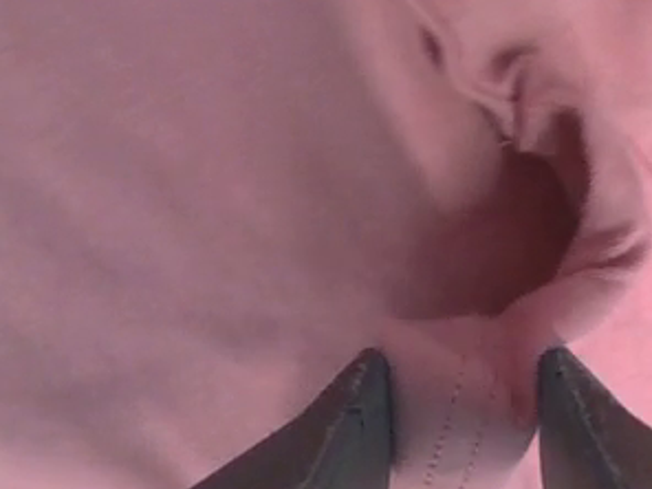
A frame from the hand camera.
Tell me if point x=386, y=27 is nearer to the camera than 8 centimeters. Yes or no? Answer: no
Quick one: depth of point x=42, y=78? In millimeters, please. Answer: roughly 122 millimeters
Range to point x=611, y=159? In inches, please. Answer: roughly 6.2 inches
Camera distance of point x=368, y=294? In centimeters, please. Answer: roughly 16.5 centimeters
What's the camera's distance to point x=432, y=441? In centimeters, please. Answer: roughly 14.8 centimeters
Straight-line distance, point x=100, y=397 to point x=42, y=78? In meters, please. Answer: roughly 0.055 meters
